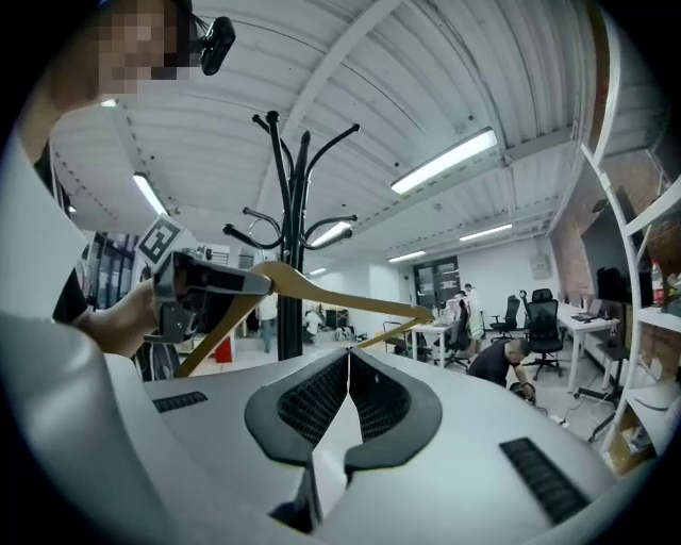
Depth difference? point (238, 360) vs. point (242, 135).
~1.46 metres

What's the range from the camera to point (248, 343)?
~3.48 metres

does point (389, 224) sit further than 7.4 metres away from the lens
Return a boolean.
False

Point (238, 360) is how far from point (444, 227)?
~5.52 metres

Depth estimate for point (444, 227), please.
~3.52 metres

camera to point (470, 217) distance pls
~2.95 metres

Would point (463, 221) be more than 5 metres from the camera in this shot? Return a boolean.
False

